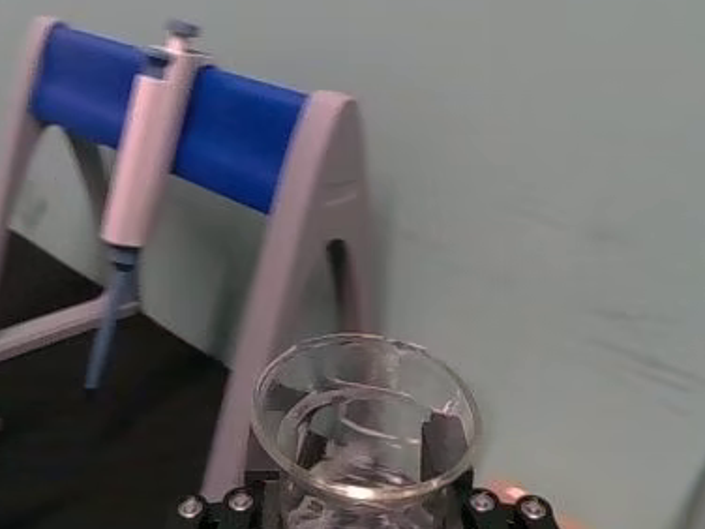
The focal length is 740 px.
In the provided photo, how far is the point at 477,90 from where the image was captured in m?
0.426

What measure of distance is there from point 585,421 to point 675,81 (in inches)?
7.72

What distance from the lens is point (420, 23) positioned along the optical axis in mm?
437

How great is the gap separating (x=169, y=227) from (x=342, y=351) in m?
0.510

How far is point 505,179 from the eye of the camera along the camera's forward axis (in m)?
0.429

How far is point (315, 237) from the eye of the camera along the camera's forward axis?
0.398 metres

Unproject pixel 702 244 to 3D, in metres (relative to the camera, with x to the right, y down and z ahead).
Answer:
(0.172, -0.010, 0.371)

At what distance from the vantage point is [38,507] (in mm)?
460

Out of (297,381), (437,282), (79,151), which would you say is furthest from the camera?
(79,151)

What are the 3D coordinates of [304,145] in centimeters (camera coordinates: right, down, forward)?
(-2.5, -6.2, 38.1)

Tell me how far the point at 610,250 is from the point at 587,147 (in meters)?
0.057

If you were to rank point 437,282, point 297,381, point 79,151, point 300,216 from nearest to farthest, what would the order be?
1. point 297,381
2. point 300,216
3. point 437,282
4. point 79,151

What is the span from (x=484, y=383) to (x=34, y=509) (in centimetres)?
29.0

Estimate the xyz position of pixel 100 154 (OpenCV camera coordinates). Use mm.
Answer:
(-211, -92, 603)

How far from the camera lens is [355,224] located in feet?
1.386

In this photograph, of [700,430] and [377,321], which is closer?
[700,430]

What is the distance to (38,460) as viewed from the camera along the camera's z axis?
498mm

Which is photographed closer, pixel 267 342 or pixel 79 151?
pixel 267 342

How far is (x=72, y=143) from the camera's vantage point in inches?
23.18

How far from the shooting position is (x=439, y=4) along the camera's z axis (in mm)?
426

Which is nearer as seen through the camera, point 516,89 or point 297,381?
point 297,381

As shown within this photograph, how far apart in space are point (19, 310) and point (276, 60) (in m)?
0.355

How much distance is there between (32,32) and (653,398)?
48.5cm
